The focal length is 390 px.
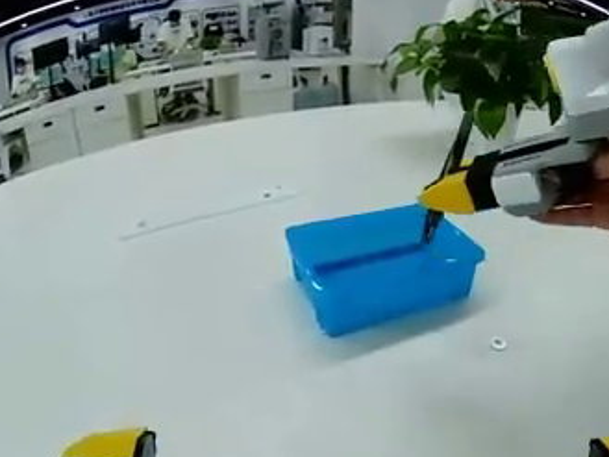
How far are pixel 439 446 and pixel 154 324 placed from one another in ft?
0.93

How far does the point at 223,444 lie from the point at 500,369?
22.8cm

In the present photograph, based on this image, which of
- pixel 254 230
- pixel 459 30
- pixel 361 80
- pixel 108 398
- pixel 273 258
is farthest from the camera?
pixel 361 80

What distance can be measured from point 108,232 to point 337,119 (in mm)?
672

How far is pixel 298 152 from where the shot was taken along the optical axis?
77.8 centimetres

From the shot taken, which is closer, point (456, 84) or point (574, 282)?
point (574, 282)

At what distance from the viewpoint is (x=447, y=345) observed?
1.016ft

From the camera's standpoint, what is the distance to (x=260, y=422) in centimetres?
26.1

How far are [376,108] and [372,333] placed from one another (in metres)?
0.94

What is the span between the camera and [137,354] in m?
0.33

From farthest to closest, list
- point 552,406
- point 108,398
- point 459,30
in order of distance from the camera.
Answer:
1. point 459,30
2. point 108,398
3. point 552,406

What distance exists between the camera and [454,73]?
2.113 feet

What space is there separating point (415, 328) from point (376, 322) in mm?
36

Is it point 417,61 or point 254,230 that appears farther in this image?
point 417,61

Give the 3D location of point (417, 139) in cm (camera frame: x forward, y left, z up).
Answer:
(83.7, -24.9, 20.3)

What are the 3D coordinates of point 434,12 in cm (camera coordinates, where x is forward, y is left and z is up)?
(259.5, -93.2, 171.7)

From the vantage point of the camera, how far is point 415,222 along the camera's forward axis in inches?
17.16

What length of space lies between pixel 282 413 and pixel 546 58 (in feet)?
1.01

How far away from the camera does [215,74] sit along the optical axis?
2.54 meters

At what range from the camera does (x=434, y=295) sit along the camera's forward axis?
0.34 m

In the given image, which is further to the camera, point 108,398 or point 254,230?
point 254,230

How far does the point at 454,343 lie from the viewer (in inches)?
12.22

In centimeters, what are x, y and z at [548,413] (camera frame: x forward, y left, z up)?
(23.0, -18.1, -14.2)
